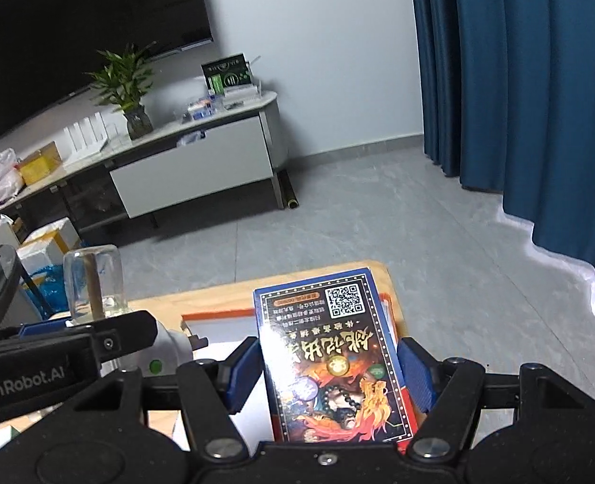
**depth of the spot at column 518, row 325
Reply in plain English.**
From the lens, the spot at column 518, row 325 is about 0.72m away.

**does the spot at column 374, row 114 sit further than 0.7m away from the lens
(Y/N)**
Y

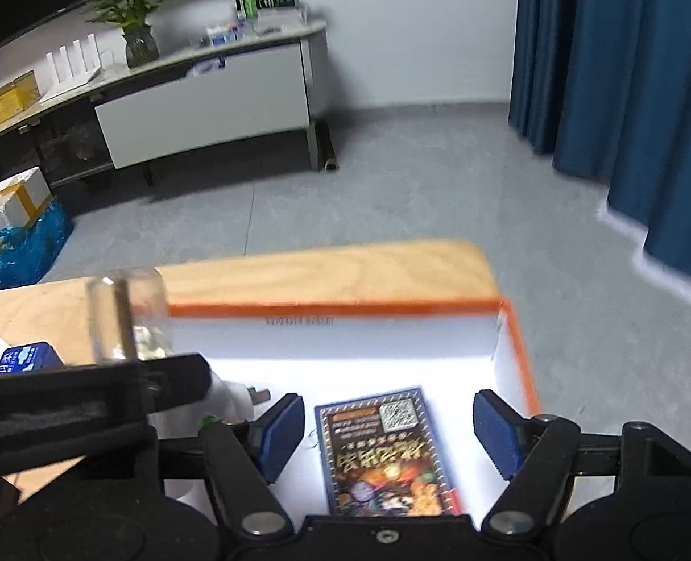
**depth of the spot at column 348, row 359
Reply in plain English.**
From the lens, the spot at column 348, row 359 is about 0.25m away.

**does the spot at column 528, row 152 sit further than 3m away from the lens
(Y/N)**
N

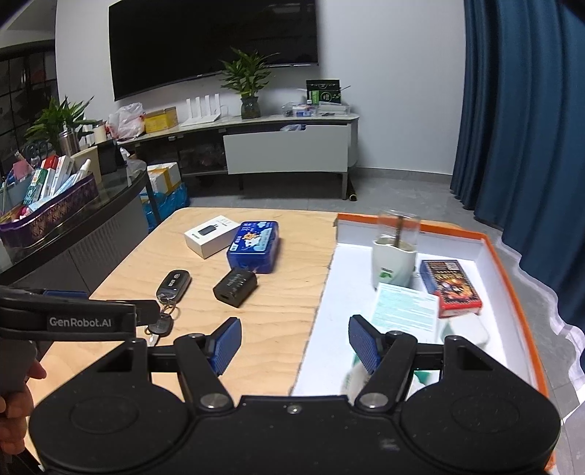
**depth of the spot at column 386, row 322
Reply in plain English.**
From the lens, the spot at column 386, row 322 is about 0.24m away.

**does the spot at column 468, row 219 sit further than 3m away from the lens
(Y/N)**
N

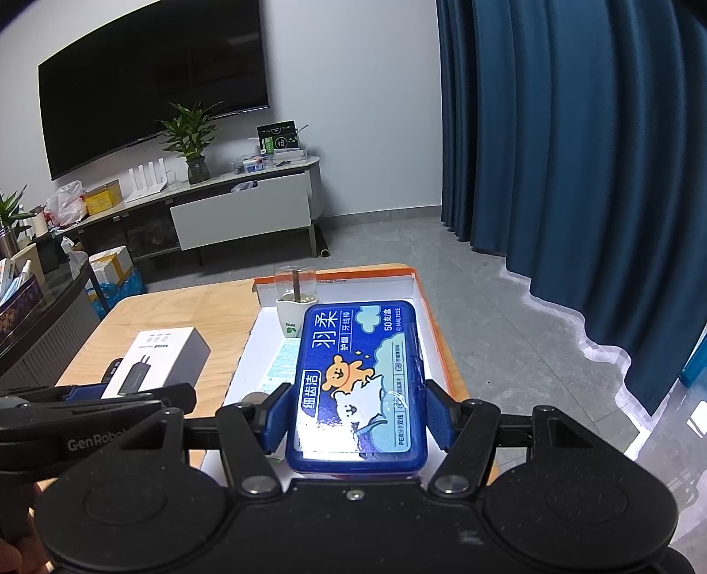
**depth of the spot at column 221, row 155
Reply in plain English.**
From the lens, the spot at column 221, row 155 is about 1.51m away.

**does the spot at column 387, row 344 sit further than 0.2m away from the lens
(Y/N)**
N

